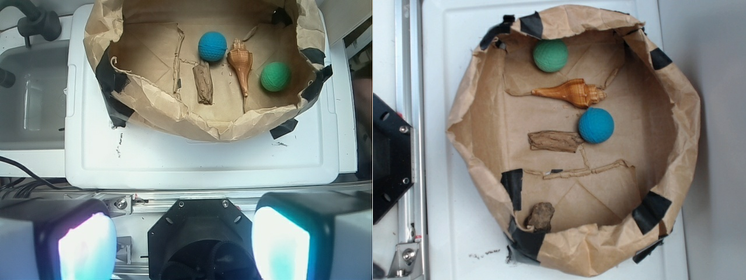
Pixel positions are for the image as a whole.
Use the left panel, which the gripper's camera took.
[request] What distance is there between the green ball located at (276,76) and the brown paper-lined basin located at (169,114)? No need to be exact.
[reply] 18 centimetres
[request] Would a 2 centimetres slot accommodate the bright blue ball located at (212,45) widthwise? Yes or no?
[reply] no
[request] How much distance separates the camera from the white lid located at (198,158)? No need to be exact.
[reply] 29 centimetres
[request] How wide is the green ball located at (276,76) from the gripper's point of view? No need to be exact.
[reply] 4 centimetres
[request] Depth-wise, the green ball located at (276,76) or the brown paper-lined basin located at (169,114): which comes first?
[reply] the brown paper-lined basin
